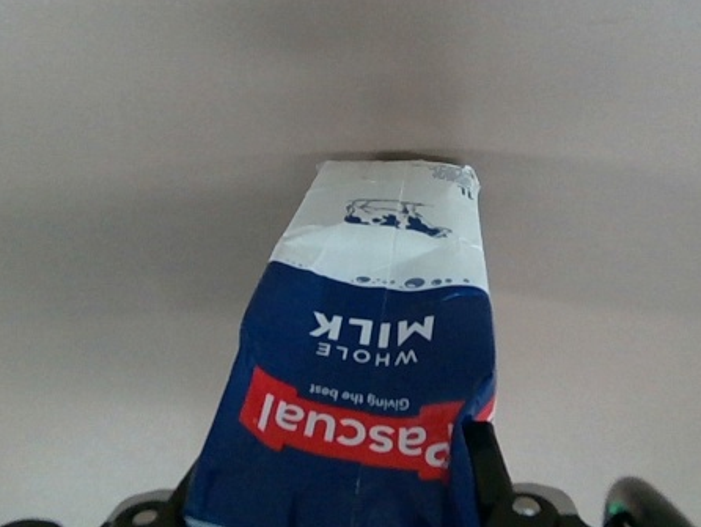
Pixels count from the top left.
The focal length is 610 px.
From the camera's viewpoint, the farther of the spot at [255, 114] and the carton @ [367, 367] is the spot at [255, 114].
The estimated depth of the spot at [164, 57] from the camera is 299 millimetres.
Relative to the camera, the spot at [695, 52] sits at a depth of 253 millimetres.
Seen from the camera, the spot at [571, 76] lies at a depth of 268 millimetres.
